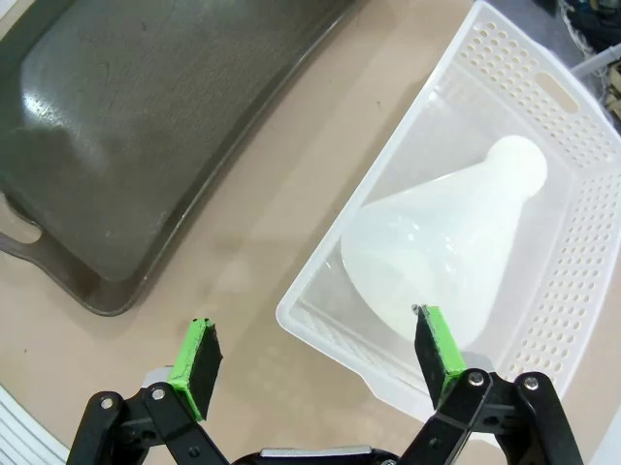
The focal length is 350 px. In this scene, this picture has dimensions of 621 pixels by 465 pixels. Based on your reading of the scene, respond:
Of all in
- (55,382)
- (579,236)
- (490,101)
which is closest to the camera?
(55,382)

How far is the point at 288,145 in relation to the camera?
9.97 inches

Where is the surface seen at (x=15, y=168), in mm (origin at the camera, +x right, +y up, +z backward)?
(-251, 61, -217)

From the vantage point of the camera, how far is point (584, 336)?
0.20 m

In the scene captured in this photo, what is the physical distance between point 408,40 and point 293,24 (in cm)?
10.5

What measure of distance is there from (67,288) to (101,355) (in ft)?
0.19

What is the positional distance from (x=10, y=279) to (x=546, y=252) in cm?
47.7

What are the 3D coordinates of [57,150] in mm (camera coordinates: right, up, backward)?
(-204, 72, -225)

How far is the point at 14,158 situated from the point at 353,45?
31.0cm

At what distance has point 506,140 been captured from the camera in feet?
0.78

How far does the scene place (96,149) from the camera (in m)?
0.23

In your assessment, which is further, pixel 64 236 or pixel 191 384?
pixel 64 236

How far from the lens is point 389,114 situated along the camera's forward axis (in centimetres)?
26.7

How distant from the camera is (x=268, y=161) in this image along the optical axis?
25.0cm

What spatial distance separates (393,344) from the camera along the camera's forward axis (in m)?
0.25

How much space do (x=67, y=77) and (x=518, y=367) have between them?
456 mm

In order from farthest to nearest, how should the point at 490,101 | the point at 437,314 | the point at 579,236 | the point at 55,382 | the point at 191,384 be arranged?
the point at 490,101 > the point at 579,236 > the point at 55,382 > the point at 437,314 > the point at 191,384

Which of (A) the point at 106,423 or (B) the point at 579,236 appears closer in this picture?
(A) the point at 106,423

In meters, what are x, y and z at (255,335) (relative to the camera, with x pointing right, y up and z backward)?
(-0.039, -0.067, -0.239)

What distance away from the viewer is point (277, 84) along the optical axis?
0.25 metres

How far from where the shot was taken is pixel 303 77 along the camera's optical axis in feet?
0.85

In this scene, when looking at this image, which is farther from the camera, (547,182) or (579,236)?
(547,182)

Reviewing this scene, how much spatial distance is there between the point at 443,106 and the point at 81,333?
34.8cm
